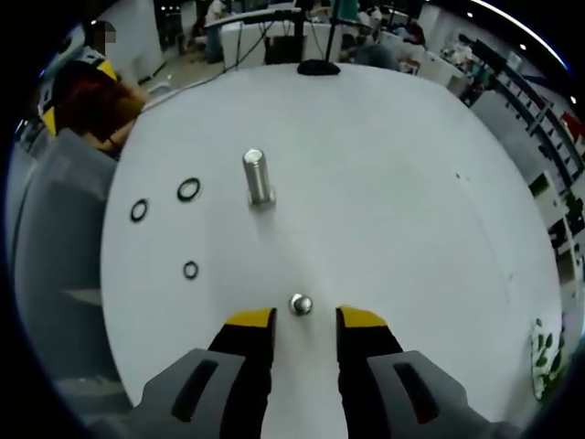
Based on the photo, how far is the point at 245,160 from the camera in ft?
0.484

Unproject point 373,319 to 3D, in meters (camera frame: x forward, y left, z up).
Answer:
(0.087, -0.039, -0.050)

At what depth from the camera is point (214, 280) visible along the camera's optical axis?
0.167 metres

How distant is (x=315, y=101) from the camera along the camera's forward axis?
0.306m

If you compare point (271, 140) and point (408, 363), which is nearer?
point (408, 363)

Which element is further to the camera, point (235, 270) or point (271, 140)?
point (271, 140)

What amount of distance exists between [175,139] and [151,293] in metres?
0.239

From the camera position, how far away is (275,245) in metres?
0.187

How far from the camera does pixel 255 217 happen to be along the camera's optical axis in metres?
0.199

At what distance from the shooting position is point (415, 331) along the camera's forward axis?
152 mm

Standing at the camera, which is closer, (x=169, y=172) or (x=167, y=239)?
(x=167, y=239)

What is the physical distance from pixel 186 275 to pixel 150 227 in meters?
0.084

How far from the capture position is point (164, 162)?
0.750 feet

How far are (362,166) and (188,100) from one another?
386 millimetres

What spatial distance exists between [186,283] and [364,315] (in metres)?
0.163

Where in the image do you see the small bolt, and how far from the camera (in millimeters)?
(300, 304), 163 millimeters

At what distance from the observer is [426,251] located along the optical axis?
0.630 ft

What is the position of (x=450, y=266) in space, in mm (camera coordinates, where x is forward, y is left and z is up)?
(185, -189, -54)
